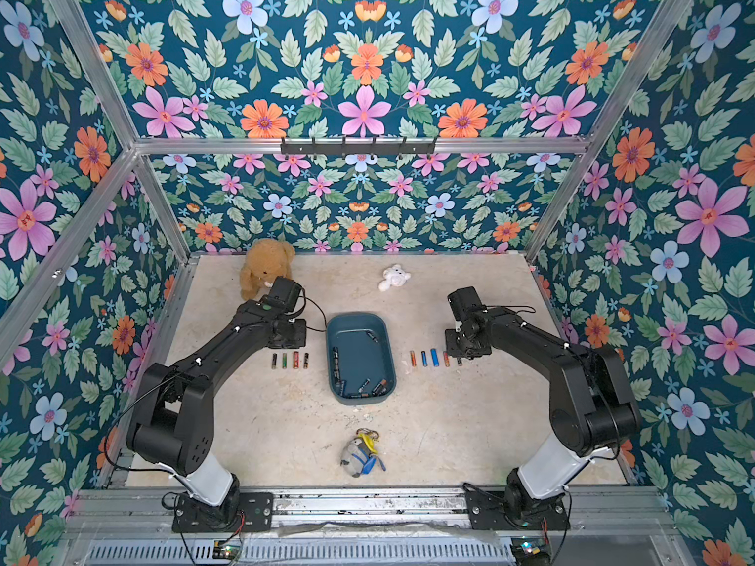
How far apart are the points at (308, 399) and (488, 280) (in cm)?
68.8
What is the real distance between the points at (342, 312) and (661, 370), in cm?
75.3
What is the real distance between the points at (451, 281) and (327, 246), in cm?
42.6
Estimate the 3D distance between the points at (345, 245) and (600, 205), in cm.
72.7
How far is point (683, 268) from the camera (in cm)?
72.1
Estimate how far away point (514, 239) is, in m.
1.23
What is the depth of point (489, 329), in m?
0.67
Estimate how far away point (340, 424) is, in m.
0.88
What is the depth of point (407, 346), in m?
1.00
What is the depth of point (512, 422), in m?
0.88
